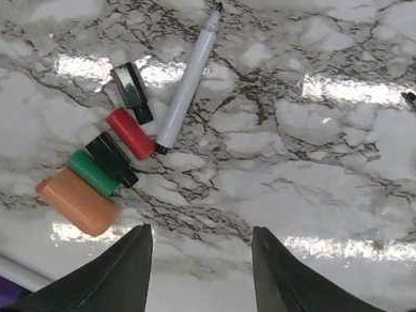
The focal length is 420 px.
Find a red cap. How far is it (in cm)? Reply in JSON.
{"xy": [129, 132], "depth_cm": 23.0}
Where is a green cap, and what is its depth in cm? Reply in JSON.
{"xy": [94, 173], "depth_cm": 23.4}
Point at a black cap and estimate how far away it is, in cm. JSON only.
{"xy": [129, 91], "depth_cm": 22.3}
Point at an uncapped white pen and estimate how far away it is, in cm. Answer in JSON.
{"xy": [188, 81], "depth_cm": 23.1}
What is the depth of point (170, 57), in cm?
23.3
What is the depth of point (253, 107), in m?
0.24
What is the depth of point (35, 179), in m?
0.24
